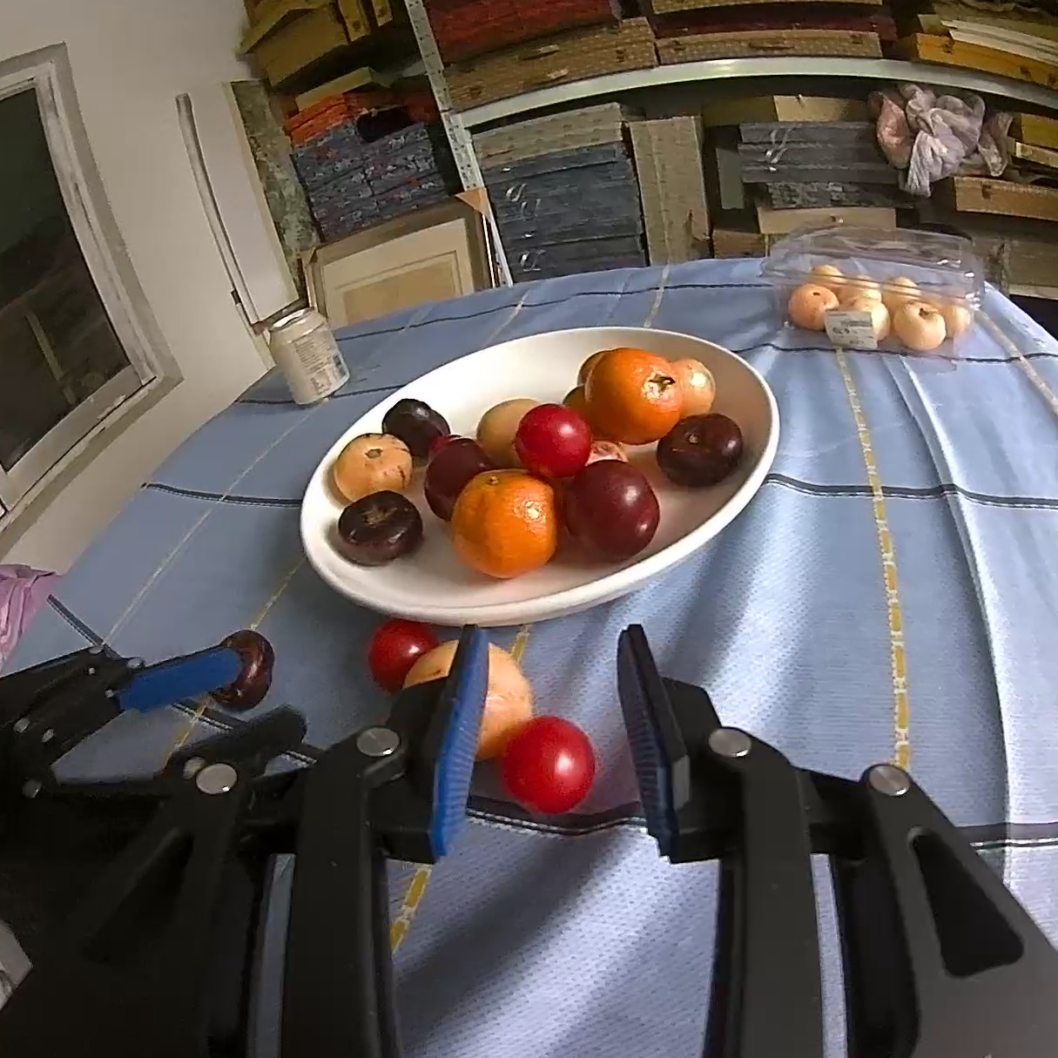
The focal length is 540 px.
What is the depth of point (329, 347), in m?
0.49
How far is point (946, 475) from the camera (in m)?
0.22
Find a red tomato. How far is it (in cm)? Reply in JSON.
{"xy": [549, 759], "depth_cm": 14.5}
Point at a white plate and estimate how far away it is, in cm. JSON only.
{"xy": [434, 587], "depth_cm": 24.0}
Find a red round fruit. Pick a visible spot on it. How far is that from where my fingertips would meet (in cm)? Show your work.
Where the fingertips would meet: pixel (554, 657), depth ≈ 12.9 cm
Red round fruit: pixel (555, 437), depth ≈ 21.1 cm
Forward = object depth − fingertip depth = 21.1 − 12.9 = 8.2 cm
Right of the fingertips ≈ 0.1 cm
Down from the fingertips ≈ -6.5 cm
Total distance = √(forward² + right² + down²) = √(8.2² + 0.1² + (-6.5)²) = 10.5 cm
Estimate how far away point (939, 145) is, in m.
0.70
